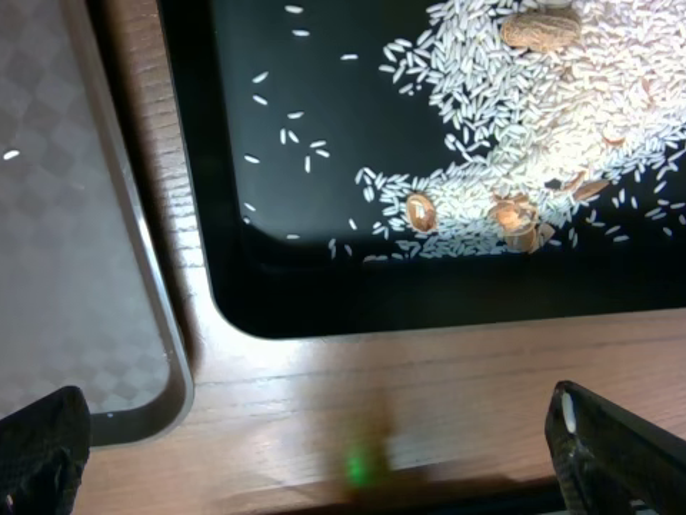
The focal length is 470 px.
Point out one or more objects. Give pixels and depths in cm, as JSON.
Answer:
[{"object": "black tray", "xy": [327, 170], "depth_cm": 20.1}]

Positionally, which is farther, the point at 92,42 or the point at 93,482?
the point at 93,482

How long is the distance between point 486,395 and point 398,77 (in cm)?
19.7

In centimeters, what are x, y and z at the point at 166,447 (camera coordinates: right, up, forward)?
(-11.1, -11.8, 28.2)

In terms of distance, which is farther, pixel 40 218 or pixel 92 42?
pixel 40 218

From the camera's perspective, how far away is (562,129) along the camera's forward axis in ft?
0.656

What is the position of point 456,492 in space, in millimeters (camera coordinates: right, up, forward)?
(80, -168, 337)

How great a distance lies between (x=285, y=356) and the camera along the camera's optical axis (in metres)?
0.255

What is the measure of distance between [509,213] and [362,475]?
0.204 m

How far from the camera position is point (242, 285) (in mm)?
207

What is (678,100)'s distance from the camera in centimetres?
20.3

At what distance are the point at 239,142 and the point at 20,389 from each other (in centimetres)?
18.9

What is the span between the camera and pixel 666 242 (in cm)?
24.1

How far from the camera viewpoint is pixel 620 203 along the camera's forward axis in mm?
226

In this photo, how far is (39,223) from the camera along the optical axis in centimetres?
19.7

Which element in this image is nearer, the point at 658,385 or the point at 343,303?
the point at 343,303

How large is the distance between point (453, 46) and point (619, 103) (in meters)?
0.076

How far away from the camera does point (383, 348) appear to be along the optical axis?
0.854 feet
